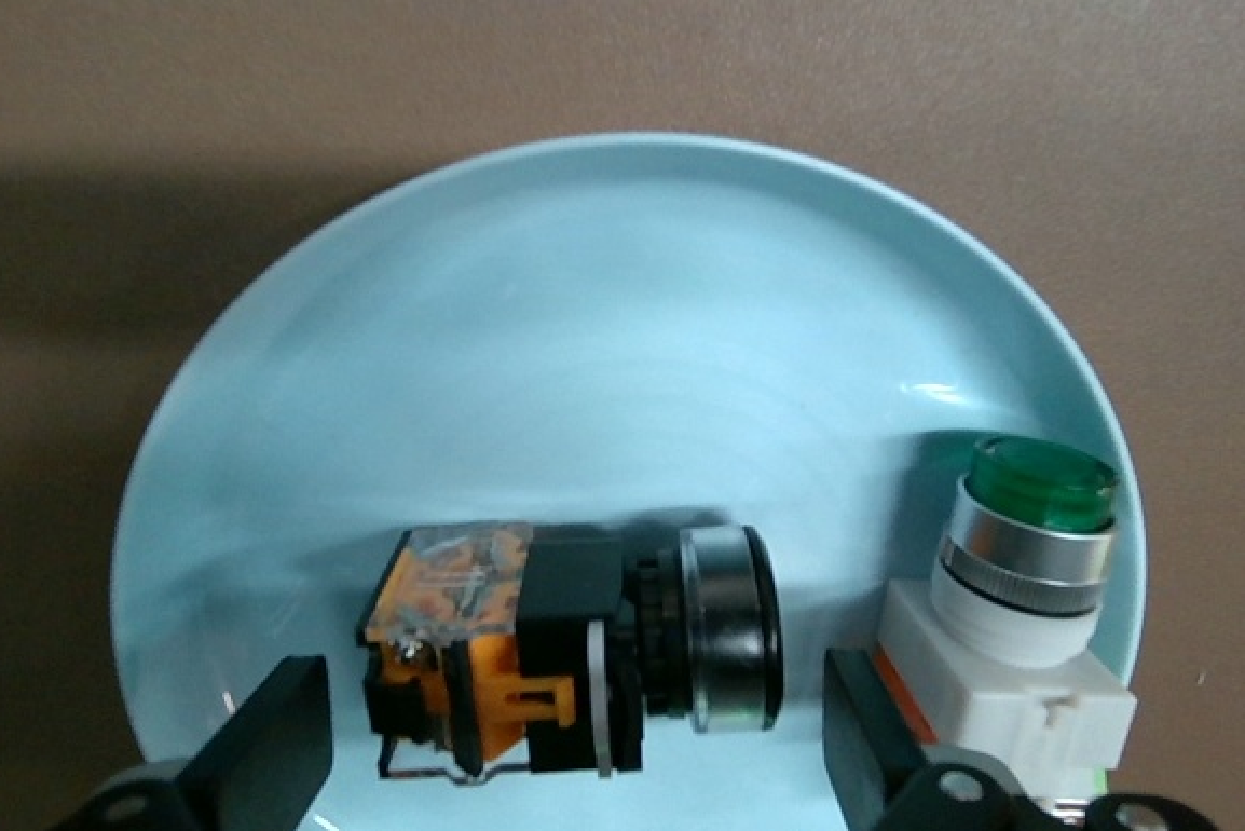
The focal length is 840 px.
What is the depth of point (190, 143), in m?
0.139
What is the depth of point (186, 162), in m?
0.140
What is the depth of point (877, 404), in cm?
15.5
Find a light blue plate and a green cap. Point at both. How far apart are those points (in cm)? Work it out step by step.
Light blue plate: pixel (616, 324), depth: about 14.9 cm
Green cap: pixel (1051, 486), depth: about 13.9 cm
Offset across the image: about 7.8 cm
Depth offset = 14.9 - 13.9 = 1.0 cm
Total distance = sqrt(offset across the image^2 + depth offset^2) = sqrt(7.8^2 + 1.0^2) = 7.9 cm
